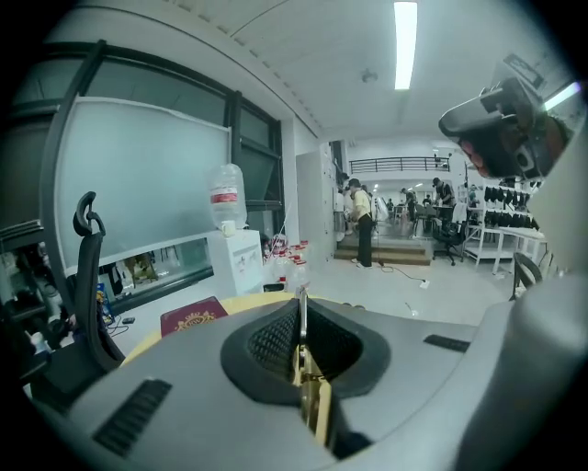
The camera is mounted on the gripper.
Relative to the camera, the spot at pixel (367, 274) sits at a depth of 5.9ft.
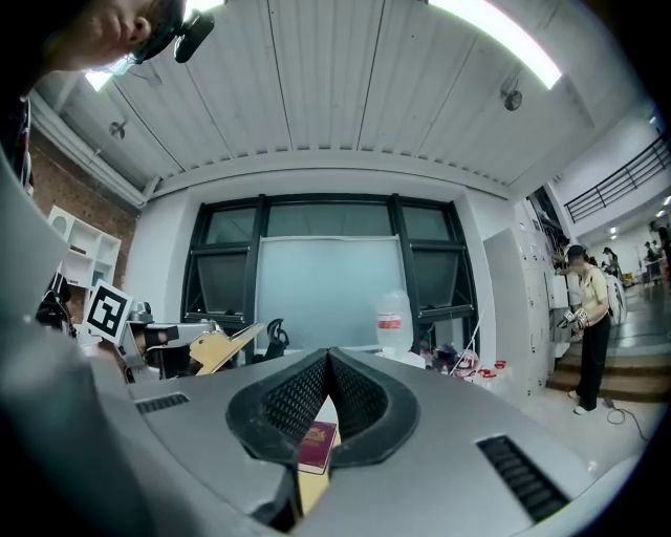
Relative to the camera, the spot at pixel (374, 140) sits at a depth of 4.5ft.
